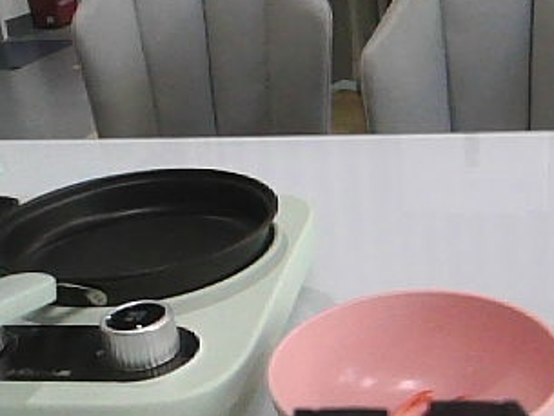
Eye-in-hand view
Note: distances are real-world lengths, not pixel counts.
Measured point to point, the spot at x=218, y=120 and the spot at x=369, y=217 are 120.4 cm apart.
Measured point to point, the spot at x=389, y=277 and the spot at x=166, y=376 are 24.4 cm apart.
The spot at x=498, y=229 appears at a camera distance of 66.4 cm.
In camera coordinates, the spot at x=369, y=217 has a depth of 71.6 cm.
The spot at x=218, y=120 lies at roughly 189.0 cm from the camera.
